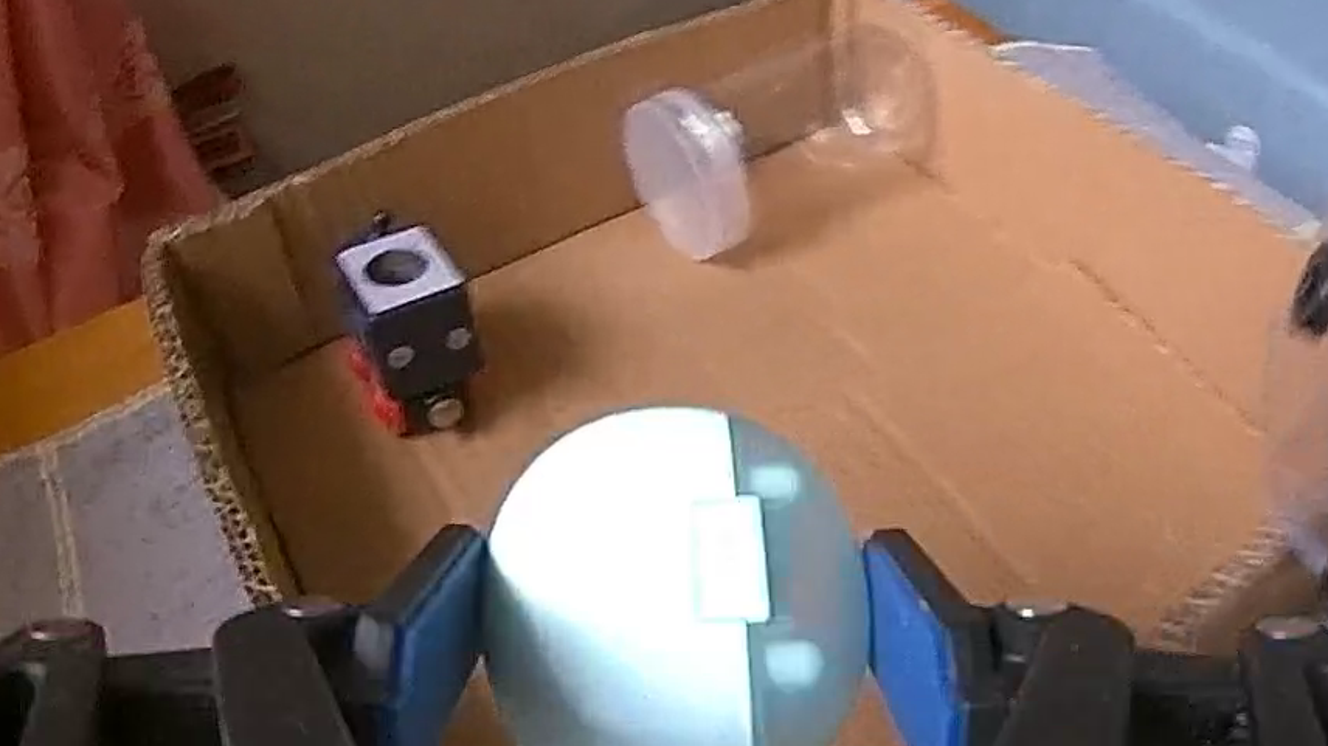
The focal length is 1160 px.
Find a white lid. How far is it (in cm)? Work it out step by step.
Location: (677, 143)
Edge pixels: (673, 88), (700, 260)
Size in the image = sqrt((700 - 673)**2 + (260 - 88)**2) = 174 px
Real size ~ 5.5 cm
Distance from the camera = focal length * real size / size in the image = 1160 * 5.5 / 174 = 36.7 cm
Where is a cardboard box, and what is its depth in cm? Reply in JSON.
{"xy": [1013, 332], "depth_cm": 33.3}
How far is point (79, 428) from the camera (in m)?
0.34
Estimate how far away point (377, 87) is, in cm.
122.3
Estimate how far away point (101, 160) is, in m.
0.76
